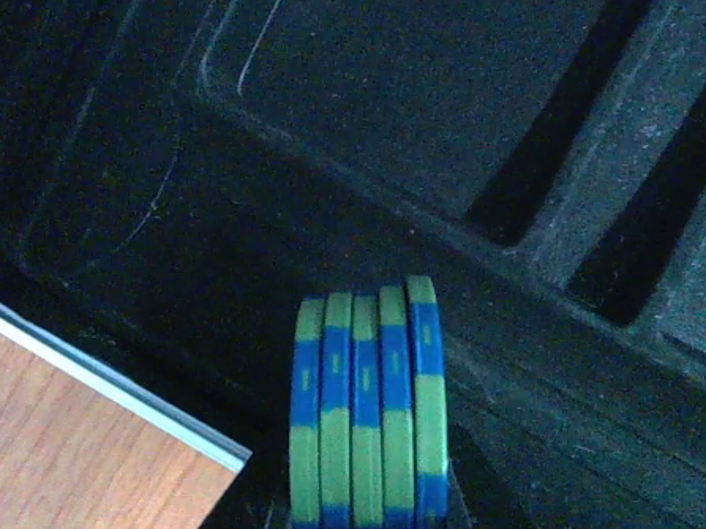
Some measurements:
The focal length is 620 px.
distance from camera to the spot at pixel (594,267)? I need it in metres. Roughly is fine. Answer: Approx. 0.12 m
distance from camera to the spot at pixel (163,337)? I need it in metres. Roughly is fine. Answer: Approx. 0.12 m
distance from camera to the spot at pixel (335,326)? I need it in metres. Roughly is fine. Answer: Approx. 0.08 m
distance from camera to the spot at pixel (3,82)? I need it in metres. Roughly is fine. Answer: Approx. 0.10 m
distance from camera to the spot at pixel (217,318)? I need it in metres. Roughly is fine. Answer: Approx. 0.12 m
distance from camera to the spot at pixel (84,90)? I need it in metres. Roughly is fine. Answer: Approx. 0.11 m
